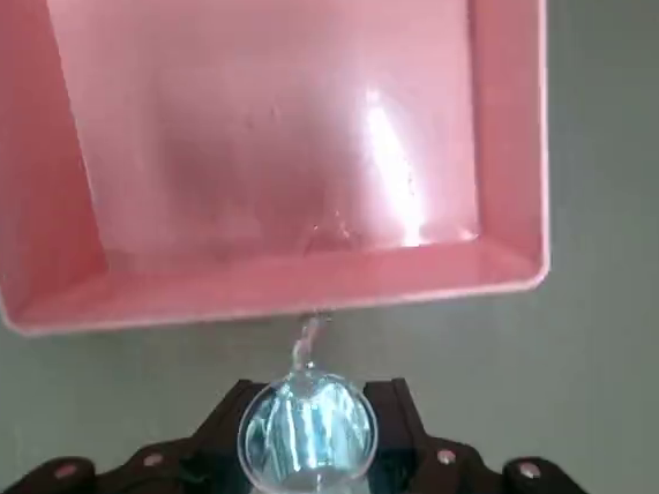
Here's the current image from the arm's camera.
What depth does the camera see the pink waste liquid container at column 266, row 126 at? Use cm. Maybe 33.7 centimetres.
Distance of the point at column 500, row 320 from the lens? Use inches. The camera is 14.2 inches from the point at column 500, row 320.
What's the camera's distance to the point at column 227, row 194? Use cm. Roughly 34.8 centimetres.
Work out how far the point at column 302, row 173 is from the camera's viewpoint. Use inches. The point at column 302, row 173 sits about 13.5 inches away.
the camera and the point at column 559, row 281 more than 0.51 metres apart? nope
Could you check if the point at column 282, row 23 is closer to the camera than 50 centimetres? yep
